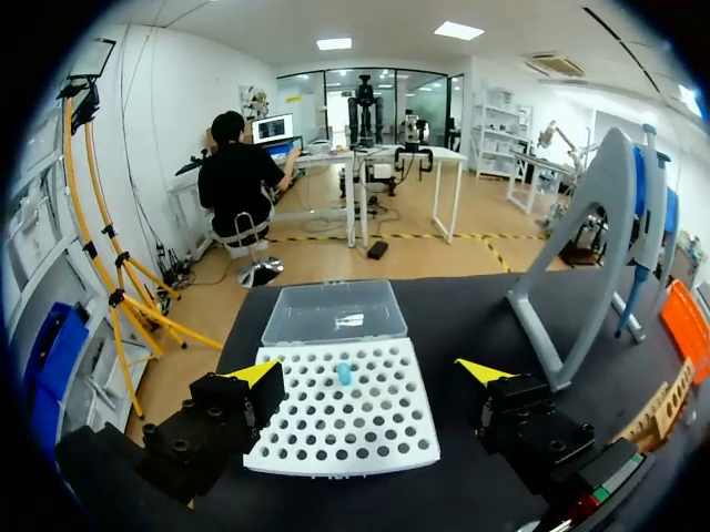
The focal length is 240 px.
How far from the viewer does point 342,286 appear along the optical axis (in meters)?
0.28

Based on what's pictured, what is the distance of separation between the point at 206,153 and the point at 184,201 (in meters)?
0.63

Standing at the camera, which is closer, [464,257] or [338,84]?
[464,257]

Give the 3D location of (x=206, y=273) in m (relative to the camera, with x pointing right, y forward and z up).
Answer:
(-1.346, 1.654, 0.039)

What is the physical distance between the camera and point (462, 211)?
8.022 ft

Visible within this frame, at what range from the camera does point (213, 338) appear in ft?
3.79

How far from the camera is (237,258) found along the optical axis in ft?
5.91

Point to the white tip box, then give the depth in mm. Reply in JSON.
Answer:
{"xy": [332, 427], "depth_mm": 132}

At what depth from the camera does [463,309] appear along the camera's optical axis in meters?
0.30

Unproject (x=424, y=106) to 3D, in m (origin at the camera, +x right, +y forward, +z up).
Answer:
(1.327, 4.306, 3.973)

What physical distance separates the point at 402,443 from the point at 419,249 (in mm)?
1778

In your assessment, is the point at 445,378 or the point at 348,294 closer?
the point at 445,378

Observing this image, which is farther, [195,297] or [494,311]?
[195,297]

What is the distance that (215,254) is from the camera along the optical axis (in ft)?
6.16

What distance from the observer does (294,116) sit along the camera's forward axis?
433.4 cm

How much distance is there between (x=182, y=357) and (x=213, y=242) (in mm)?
1430

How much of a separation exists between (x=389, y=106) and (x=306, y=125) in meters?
1.96

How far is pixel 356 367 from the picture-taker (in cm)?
17.2
